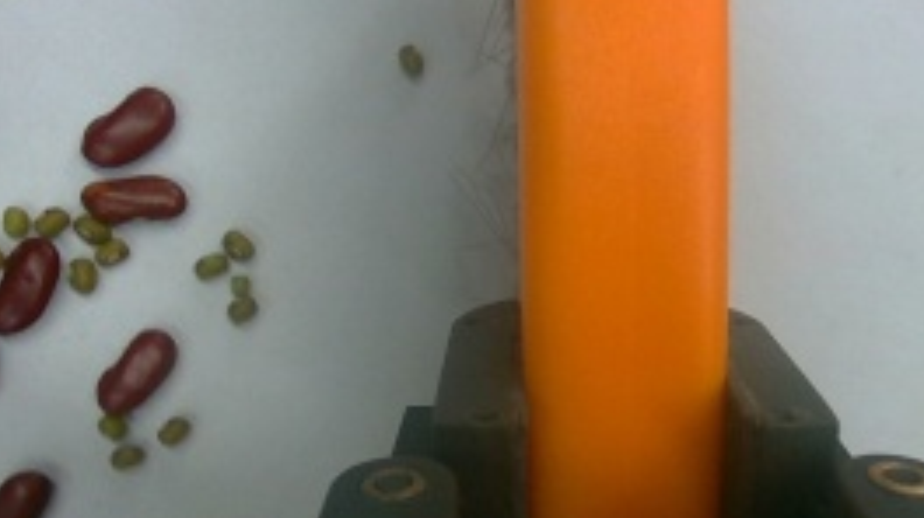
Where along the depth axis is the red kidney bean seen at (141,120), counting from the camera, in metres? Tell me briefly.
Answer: The red kidney bean seen at (141,120) appears at a camera distance of 0.127m.
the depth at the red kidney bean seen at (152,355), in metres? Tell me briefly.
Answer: The red kidney bean seen at (152,355) has a depth from the camera of 0.126m.
